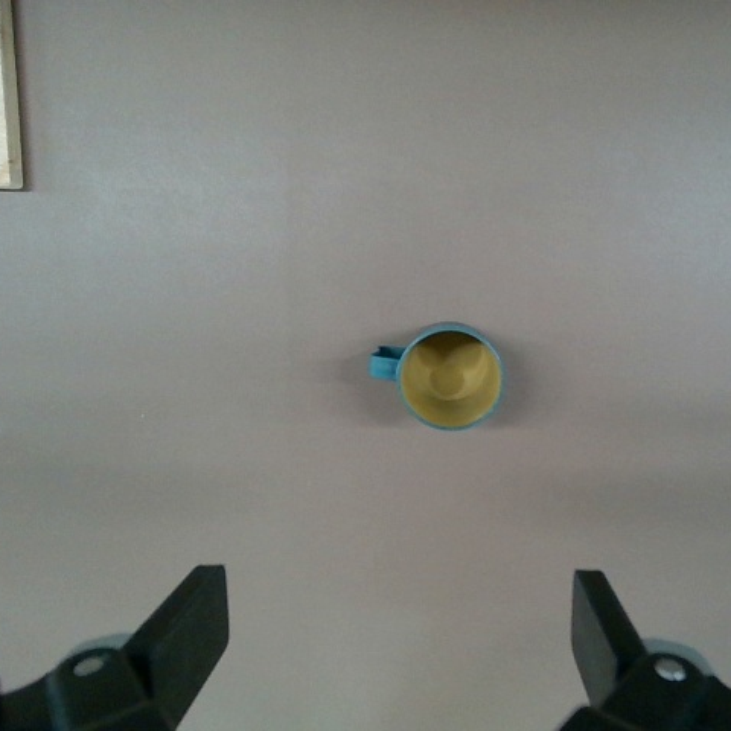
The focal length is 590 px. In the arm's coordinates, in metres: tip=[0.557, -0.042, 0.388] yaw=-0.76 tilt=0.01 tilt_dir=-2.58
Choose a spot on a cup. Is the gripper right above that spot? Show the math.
Cup: at (448, 376)
Where the gripper would land: (429, 379)
Gap right in the image: about 0.017 m
Gap up in the image: about 0.002 m
Image right, in the arm's axes = (cos(yaw), sin(yaw)) = (cos(-0.76), sin(-0.76)) = (0.725, -0.689)
Image up, in the arm's axes = (-sin(yaw), cos(yaw)) = (0.689, 0.725)
Move = gap right * image right + gap up * image up = 0.017 * (0.725, -0.689) + 0.002 * (0.689, 0.725) = (0.014, -0.010) m
Goal = tip + move = (0.557, -0.042) + (0.014, -0.010) = (0.571, -0.052) m
Distance to move = sqrt(0.014^2 + (-0.010)^2) = 0.017 m
Lined up (within 0.02 m)? 0.017 < 0.02, so yes
